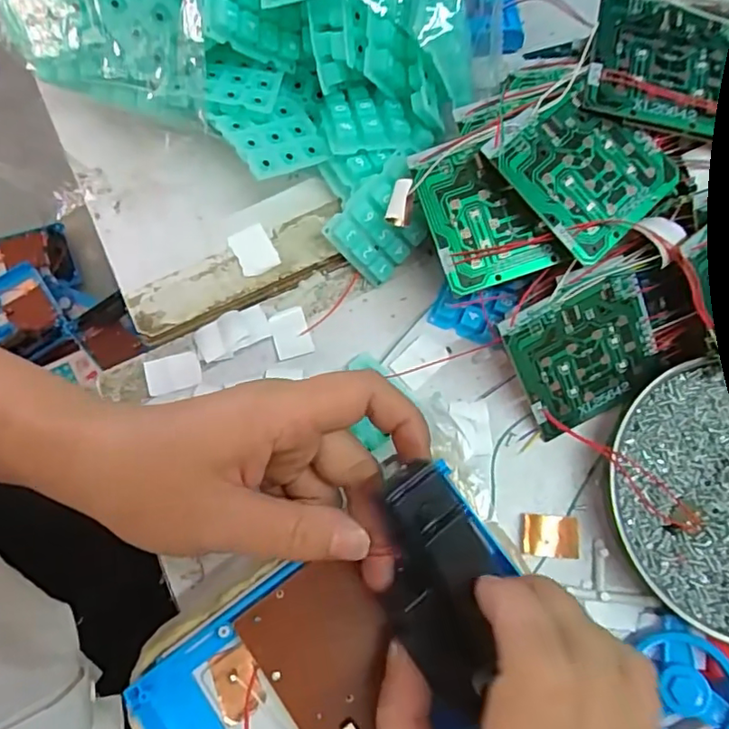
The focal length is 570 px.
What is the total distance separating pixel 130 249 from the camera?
31.5 centimetres

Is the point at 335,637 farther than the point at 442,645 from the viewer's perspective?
Yes

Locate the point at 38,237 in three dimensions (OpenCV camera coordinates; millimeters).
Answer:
(-592, -231, 1026)

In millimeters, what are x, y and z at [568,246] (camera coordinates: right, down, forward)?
(93, -54, 259)

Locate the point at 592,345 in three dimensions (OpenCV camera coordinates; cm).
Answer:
(11.5, -1.0, 28.6)

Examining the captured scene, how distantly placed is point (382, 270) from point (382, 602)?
0.169 metres

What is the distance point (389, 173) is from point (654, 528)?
22.3 cm

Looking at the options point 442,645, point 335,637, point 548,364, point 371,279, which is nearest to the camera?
point 442,645

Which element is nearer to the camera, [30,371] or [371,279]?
[30,371]

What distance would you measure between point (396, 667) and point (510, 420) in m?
0.142

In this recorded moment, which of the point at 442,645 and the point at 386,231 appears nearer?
the point at 442,645

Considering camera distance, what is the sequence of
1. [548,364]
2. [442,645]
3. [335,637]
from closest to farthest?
[442,645] → [335,637] → [548,364]

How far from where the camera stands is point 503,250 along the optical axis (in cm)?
27.2

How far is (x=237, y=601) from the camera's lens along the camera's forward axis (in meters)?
0.244

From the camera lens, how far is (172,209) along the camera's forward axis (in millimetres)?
326

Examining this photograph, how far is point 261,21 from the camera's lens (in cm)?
28.6

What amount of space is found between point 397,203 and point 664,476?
0.632 ft

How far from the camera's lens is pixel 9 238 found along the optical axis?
1018 millimetres

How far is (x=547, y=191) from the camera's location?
0.259 meters

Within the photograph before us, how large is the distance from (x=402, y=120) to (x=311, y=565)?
22.9cm

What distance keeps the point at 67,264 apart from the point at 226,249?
0.842 metres

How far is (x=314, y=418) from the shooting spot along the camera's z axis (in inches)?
8.46

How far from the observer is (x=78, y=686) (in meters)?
0.242
